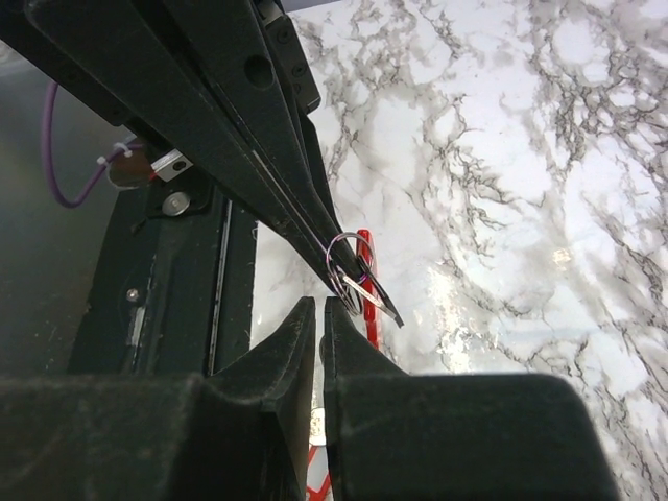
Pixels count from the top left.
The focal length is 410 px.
### How far does the camera sit from pixel [223, 222], in cm?
40.4 cm

### Figure out whether pixel [264, 290] or pixel [160, 55] is nearer the camera.
pixel [160, 55]

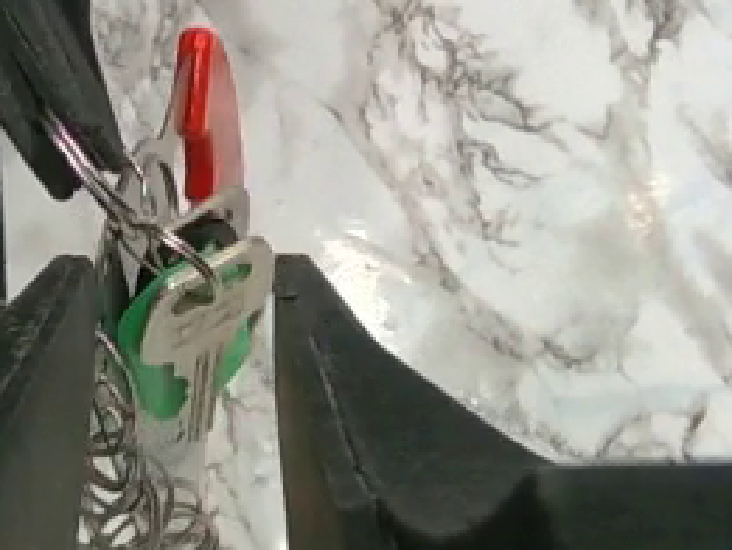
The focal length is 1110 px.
### How far does the camera sit from pixel [730, 15], in cm?
49.9 cm

### Figure out whether pixel [682, 40] or pixel [528, 385] is nearer the camera.
pixel [528, 385]

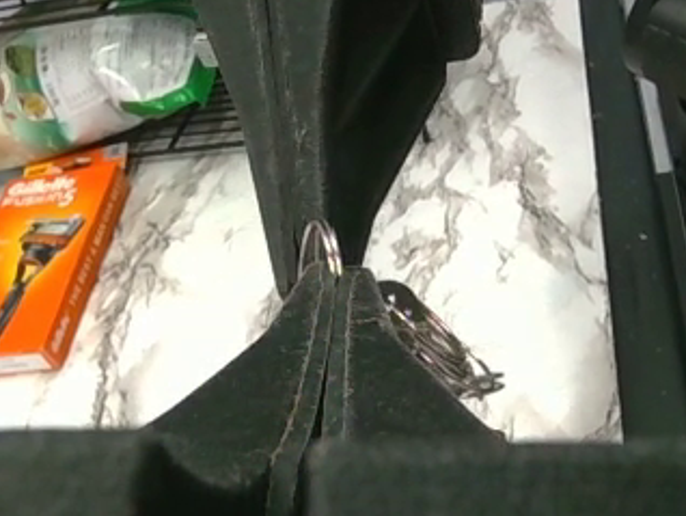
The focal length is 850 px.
### How far does the camera sit from pixel [510, 251], in cm?
52.2 cm

### Figure out whether pixel [497, 368] or pixel [134, 76] is nearer the camera.
pixel [497, 368]

